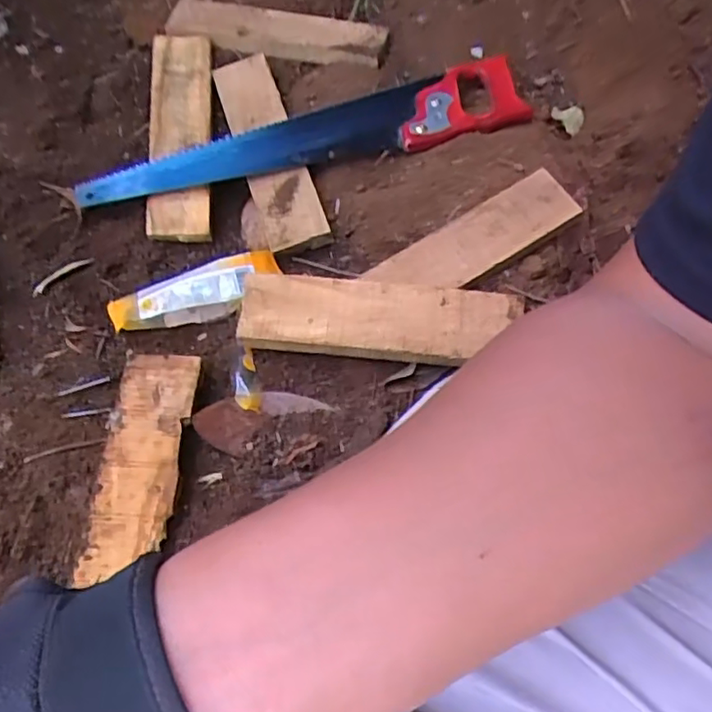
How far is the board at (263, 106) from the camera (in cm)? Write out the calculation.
Opposite edges: (235, 62), (303, 249)
Actual span ~ 21.4 cm
Span in pixels = sqrt((303 - 235)**2 + (249 - 62)**2) = 199 px
Focal length ~ 640 px
Depth = focal length * actual span / span in pixels = 640 * 21.4 / 199 = 68.8 cm
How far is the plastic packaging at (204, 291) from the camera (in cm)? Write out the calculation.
Opposite edges: (114, 329), (277, 266)
Actual span ~ 16.5 cm
Span in pixels = sqrt((277 - 114)**2 + (329 - 266)**2) = 175 px
Depth = focal length * actual span / span in pixels = 640 * 16.5 / 175 = 60.3 cm
